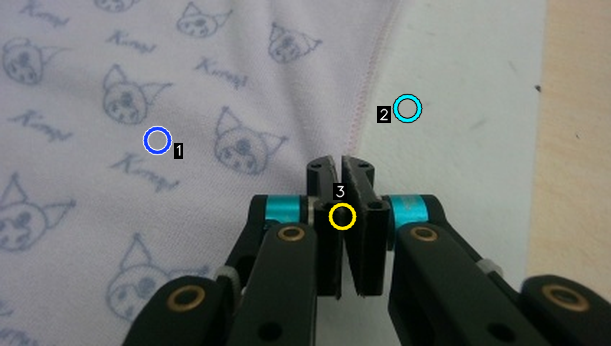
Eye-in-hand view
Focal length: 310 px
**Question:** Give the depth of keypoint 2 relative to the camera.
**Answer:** 134 millimeters

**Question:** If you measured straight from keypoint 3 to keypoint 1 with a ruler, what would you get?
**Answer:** 75 millimeters

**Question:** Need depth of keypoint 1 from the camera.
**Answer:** 112 millimeters

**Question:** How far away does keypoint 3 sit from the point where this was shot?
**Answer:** 76 millimeters

